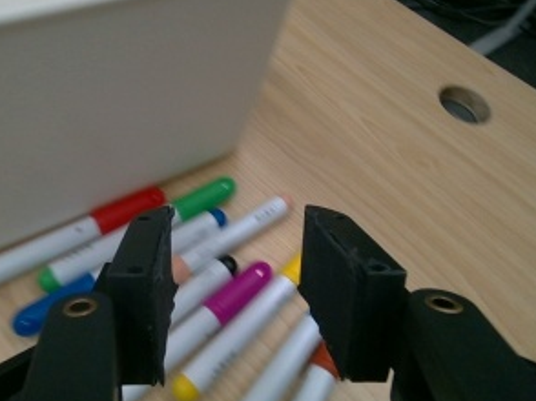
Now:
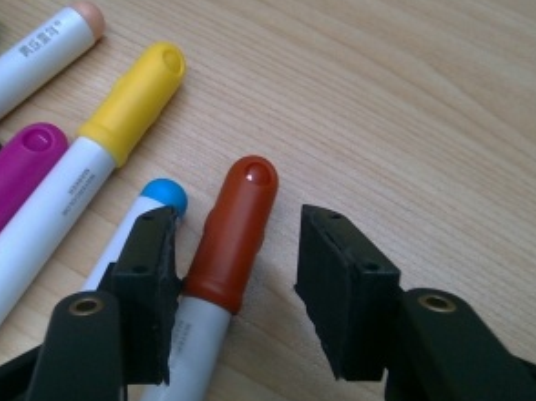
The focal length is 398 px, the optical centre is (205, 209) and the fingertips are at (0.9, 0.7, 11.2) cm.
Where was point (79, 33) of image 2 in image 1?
[283, 212]
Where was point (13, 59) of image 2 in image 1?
[251, 221]
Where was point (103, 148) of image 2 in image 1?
[293, 284]
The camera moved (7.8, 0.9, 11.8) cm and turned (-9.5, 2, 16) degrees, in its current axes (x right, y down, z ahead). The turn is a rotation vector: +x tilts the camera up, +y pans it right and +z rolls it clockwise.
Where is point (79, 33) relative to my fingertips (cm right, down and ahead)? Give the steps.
Match in image 1: (283, 212)
Lens distortion: small
Corrected for the turn = (283, 212) rotated by (9.5, -2, -16) degrees = (259, 126)
Disparity in x = 259 − 79 = 180 px
Pixels from centre = 259 − 205 = 54 px
Depth = (focal length × move right − pixels from centre × move ahead) ÷ disparity = (398 × 7.8 − 54 × 11.8) ÷ 180 = (3104.4 − 637.2) ÷ 180 = 2467.2 ÷ 180 = 13.7 cm
Right of the camera = (x − centre x) × depth ÷ focal length = (79 − 205) × 13.7 ÷ 398 = -4.3 cm
Down from the camera = (y − centre y) × depth ÷ focal length = (33 − 209) × 13.7 ÷ 398 = -6.1 cm
Offset = (right, down, depth) − fingertips = (-4.3, -6.1, 13.7) − (0.9, 0.7, 11.2) = (-5.2, -6.8, 2.5) cm
Would the fingertips close on that exact spot? no
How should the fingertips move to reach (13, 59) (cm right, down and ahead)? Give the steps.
Match in image 1: (251, 221)
Lens distortion: small
Corrected for the turn = (251, 221) rotated by (9.5, -2, -16) degrees = (230, 144)
Disparity in x = 230 − 13 = 217 px
Pixels from centre = 230 − 205 = 25 px
Depth = (focal length × move right − pixels from centre × move ahead) ÷ disparity = (398 × 7.8 − 25 × 11.8) ÷ 217 = (3104.4 − 295) ÷ 217 = 2809.4 ÷ 217 = 12.9 cm
Right of the camera = (x − centre x) × depth ÷ focal length = (13 − 205) × 12.9 ÷ 398 = -6.2 cm
Down from the camera = (y − centre y) × depth ÷ focal length = (59 − 209) × 12.9 ÷ 398 = -4.9 cm
Offset = (right, down, depth) − fingertips = (-6.2, -4.9, 12.9) − (0.9, 0.7, 11.2) = (-7.1, -5.6, 1.7) cm
Would the fingertips close on that exact spot? no
